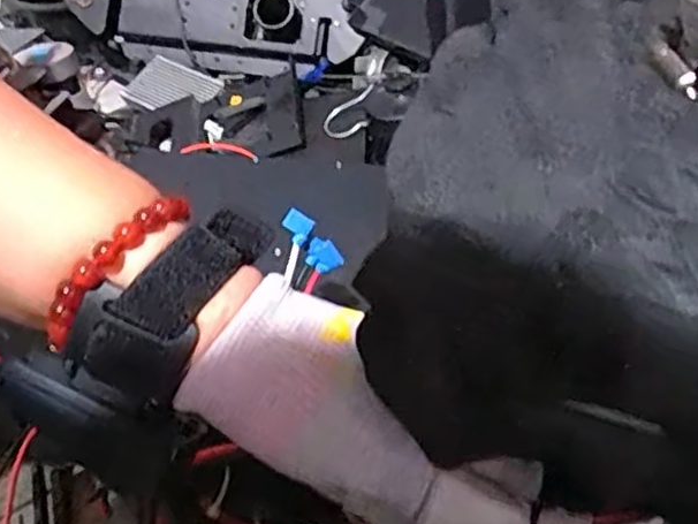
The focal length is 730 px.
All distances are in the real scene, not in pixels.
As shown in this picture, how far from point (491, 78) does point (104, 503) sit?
37.7 cm

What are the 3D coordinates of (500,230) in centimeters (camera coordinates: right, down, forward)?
(3.3, -0.7, 15.5)

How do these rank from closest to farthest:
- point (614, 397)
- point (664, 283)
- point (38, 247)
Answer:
point (664, 283) → point (614, 397) → point (38, 247)

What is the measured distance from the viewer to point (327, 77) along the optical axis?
33.78 inches

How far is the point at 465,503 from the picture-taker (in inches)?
9.19

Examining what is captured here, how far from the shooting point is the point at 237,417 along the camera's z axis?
234mm

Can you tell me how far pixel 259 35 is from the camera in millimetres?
888

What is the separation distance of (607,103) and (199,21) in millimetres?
790

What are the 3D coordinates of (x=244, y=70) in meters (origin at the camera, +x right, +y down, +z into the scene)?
(-0.128, -0.237, 0.901)

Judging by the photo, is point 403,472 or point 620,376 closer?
point 620,376

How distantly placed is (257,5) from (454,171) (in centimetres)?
78.1

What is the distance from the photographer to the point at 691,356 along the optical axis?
0.152m

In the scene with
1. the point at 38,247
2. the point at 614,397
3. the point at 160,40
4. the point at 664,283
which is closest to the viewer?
the point at 664,283

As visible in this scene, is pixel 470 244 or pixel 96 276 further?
pixel 96 276

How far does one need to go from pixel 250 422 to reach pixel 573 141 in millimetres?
131

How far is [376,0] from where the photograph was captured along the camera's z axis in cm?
82.5

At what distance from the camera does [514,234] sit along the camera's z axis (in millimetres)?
154

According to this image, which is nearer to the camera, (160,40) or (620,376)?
(620,376)

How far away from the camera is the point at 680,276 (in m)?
0.149

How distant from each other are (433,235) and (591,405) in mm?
60

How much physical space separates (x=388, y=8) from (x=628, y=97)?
65.9 cm

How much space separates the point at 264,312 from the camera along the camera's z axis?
0.231 metres

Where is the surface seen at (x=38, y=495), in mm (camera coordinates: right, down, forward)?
(-198, 150, 488)
